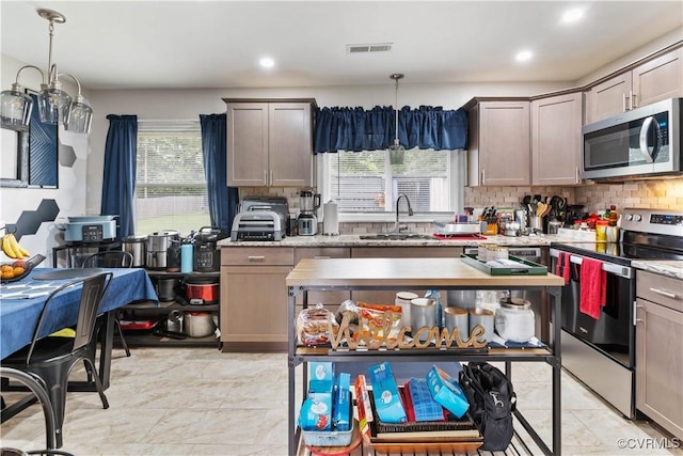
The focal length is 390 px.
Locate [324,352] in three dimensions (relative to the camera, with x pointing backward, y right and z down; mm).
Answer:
(-1482, -64, 480)

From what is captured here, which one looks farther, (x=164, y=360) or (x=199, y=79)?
(x=199, y=79)

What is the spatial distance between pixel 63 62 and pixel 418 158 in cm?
334

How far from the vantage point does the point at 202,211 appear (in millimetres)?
4078

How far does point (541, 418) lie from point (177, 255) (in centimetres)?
314

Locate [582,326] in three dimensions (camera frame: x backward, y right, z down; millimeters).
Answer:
(-2654, 1657, 676)

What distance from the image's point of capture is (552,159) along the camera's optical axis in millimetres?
3412

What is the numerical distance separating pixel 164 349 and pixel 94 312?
135 centimetres

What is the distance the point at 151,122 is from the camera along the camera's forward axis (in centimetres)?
403

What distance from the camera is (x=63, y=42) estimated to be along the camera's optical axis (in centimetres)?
294

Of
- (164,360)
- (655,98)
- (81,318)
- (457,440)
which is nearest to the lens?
(457,440)

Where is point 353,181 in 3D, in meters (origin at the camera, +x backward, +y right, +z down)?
(-3.99, 0.13, -0.49)

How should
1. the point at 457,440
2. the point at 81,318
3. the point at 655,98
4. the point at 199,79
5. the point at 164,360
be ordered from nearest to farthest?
the point at 457,440
the point at 81,318
the point at 655,98
the point at 164,360
the point at 199,79

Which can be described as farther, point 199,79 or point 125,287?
point 199,79

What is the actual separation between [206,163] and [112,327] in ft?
6.03

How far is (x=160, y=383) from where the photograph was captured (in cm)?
272

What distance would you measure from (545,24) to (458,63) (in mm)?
811

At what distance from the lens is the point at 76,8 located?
245cm

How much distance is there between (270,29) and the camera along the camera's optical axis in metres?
2.74

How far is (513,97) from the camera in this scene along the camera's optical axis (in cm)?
351

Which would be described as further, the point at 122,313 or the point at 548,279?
the point at 122,313

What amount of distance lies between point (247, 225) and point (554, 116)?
285 centimetres

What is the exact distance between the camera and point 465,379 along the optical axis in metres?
1.62
